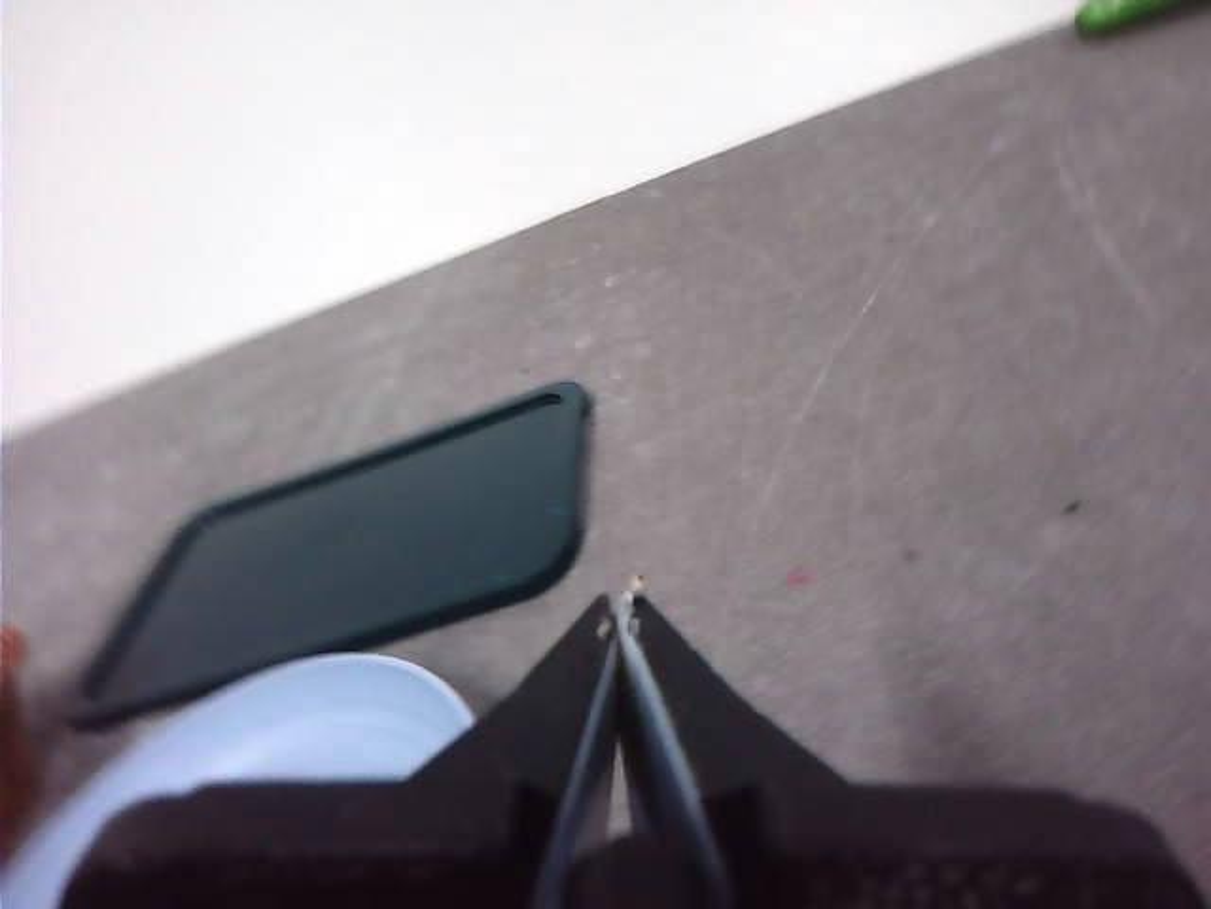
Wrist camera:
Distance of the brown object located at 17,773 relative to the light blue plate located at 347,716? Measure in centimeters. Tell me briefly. About 15.8 cm.
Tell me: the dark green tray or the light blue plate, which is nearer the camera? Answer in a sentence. It looks like the light blue plate is nearer.
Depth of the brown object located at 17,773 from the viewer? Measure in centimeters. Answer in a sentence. It's 36.1 cm away.
